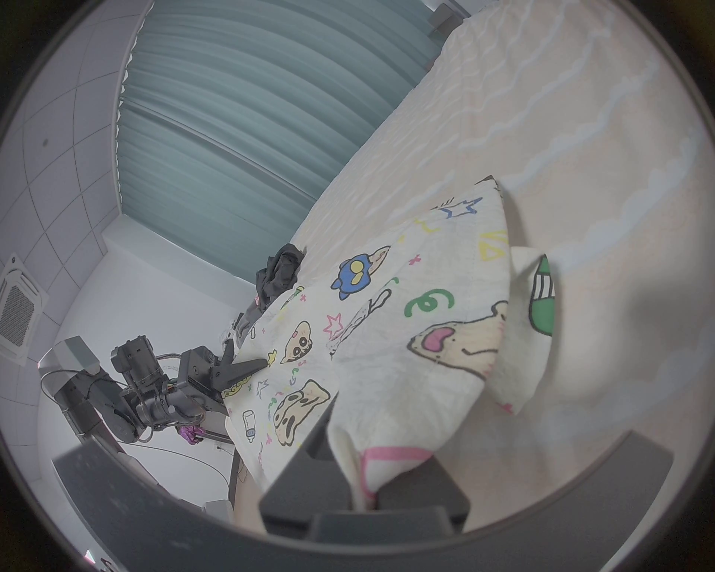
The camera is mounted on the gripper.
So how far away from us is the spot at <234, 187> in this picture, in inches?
Maybe 57.1 inches.

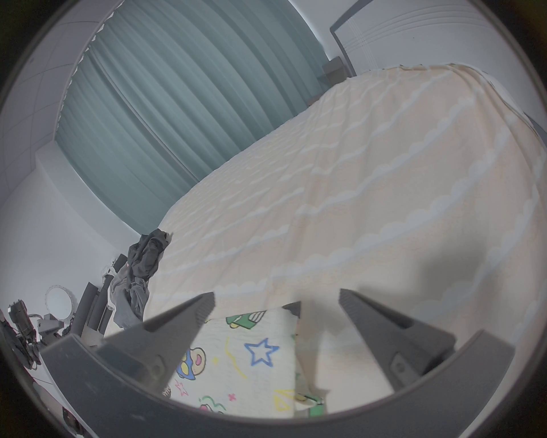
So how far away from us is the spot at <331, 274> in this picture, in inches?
Maybe 5.2 inches.

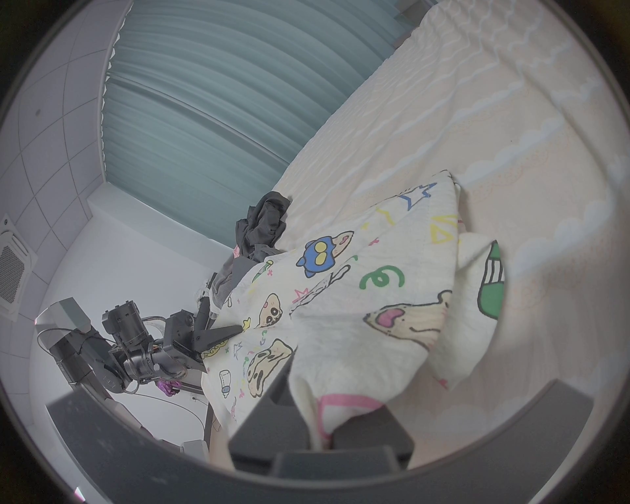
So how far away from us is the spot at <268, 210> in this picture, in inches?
Maybe 20.5 inches.

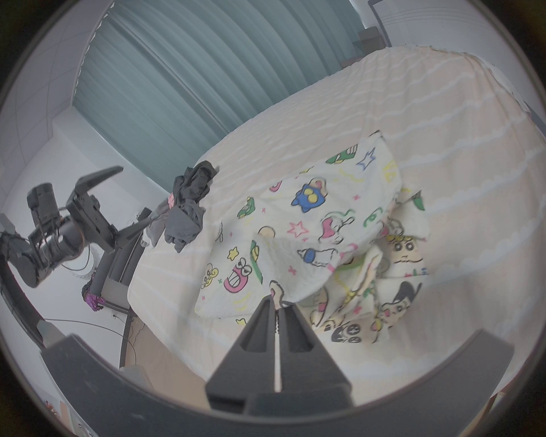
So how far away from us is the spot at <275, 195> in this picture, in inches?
Maybe 9.2 inches.

